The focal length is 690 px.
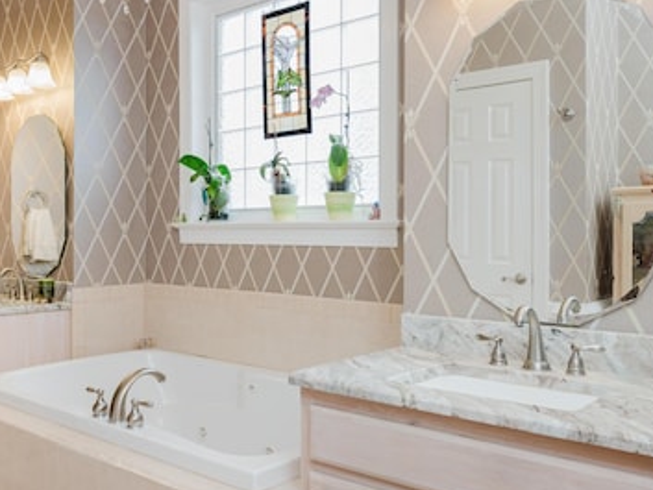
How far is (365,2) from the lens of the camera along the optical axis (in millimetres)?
2987

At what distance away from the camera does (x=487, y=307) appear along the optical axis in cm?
218

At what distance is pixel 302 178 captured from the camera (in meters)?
3.21

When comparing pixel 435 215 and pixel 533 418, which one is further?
pixel 435 215

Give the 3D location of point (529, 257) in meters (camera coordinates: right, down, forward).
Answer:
(0.60, 0.04, 2.11)

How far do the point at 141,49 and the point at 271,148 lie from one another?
1.08m

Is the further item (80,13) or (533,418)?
(80,13)

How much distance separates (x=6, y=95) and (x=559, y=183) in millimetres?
3036

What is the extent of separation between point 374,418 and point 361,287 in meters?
1.19

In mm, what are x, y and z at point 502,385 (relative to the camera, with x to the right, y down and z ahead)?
(472, 381, 1911)

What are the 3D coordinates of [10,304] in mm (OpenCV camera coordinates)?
(-1660, 311, 3470)

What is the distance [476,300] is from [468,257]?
135 mm

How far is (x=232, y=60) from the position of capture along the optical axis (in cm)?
352

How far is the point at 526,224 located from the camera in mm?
2118

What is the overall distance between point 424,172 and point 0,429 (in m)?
1.83

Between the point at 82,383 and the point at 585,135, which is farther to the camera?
the point at 82,383

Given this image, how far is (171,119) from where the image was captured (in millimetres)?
3637

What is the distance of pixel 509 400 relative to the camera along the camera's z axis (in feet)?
5.74

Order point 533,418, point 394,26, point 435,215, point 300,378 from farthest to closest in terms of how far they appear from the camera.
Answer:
point 394,26, point 435,215, point 300,378, point 533,418

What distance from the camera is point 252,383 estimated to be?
3064mm

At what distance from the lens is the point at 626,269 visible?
194 centimetres

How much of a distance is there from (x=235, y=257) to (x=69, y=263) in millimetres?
929

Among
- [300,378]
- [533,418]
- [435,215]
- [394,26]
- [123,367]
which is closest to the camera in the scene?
[533,418]
